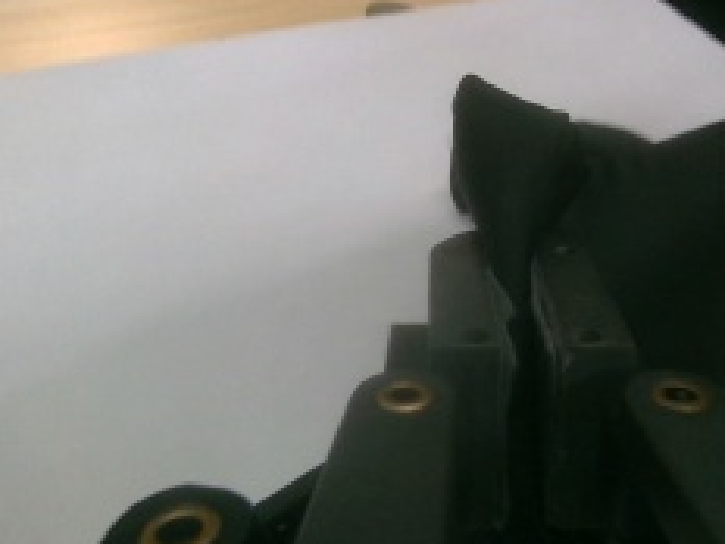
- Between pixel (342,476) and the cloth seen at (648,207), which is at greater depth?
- the cloth seen at (648,207)
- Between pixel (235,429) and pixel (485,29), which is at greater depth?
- pixel (485,29)
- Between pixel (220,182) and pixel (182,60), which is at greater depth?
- pixel (182,60)
